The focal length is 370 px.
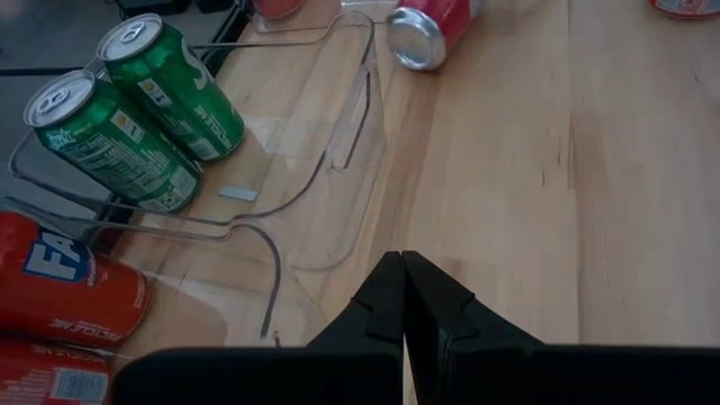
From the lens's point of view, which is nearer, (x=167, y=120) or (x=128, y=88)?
(x=128, y=88)

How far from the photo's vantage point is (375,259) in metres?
0.272

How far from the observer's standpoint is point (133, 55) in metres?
0.261

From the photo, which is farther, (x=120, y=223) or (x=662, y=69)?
(x=120, y=223)

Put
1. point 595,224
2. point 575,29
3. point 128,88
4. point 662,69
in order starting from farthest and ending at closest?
point 575,29
point 662,69
point 128,88
point 595,224

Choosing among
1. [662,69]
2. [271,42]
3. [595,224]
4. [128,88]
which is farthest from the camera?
[271,42]

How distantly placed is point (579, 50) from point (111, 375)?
0.471 metres

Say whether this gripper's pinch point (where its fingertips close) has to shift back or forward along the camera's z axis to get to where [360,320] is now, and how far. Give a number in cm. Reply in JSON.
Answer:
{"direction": "back", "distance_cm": 4.4}

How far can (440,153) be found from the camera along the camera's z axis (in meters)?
0.306

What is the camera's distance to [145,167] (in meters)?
0.283

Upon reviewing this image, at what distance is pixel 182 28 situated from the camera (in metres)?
2.352

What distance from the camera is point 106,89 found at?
250 mm

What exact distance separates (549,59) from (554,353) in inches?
14.32

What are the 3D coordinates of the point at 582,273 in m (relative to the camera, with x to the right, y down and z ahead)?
(0.141, 0.043, 0.231)

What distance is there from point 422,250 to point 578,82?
202 mm

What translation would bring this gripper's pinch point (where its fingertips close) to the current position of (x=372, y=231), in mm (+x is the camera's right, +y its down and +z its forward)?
(-2, 0, 175)

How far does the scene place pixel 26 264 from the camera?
20.7 cm

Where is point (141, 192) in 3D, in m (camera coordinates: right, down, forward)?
(-0.181, -0.011, 0.295)

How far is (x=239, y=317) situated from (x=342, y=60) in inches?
11.23

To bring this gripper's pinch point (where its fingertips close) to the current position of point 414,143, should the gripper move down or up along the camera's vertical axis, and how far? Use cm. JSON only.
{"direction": "up", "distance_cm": 7.4}

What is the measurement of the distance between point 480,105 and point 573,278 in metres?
0.166

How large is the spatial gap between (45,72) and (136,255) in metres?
3.133

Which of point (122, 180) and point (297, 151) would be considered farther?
point (297, 151)

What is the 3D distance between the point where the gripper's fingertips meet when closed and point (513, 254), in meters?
0.168

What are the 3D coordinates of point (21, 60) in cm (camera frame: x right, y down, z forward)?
(-255.0, -109.4, 270.6)

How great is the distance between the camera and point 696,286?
213 millimetres

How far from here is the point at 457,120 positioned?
31.9 centimetres
